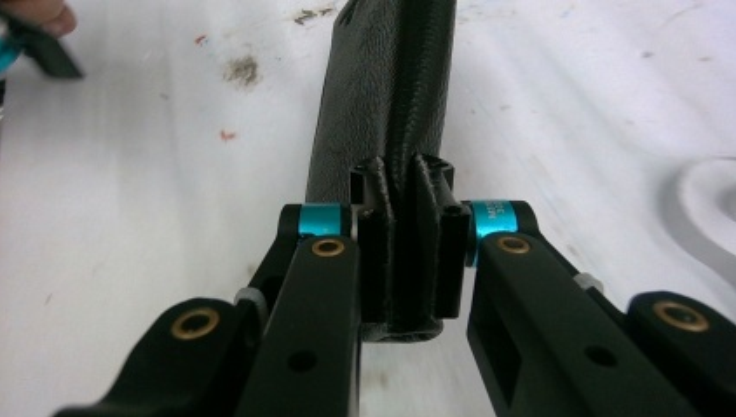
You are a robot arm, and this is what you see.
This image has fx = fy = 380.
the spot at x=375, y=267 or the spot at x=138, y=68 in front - the spot at x=375, y=267
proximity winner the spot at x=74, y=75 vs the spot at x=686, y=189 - the spot at x=74, y=75
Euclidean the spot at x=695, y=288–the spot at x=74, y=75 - 0.287 metres
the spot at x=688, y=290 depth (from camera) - 0.174 metres
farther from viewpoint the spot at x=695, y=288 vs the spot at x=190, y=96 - the spot at x=190, y=96
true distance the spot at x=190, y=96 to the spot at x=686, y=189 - 0.291 metres
